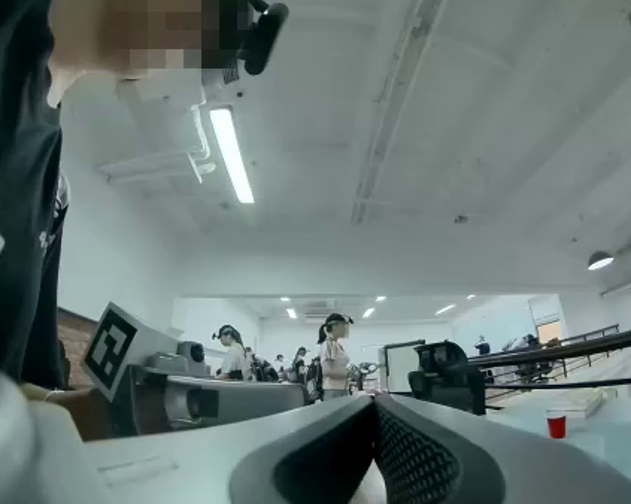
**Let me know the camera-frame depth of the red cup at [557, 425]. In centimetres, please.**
29 centimetres

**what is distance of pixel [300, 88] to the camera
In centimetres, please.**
212 centimetres

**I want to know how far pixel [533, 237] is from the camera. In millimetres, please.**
3662 millimetres

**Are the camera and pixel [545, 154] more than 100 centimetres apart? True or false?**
true

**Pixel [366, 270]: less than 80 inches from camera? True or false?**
false

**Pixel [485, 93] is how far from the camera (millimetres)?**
1858 millimetres

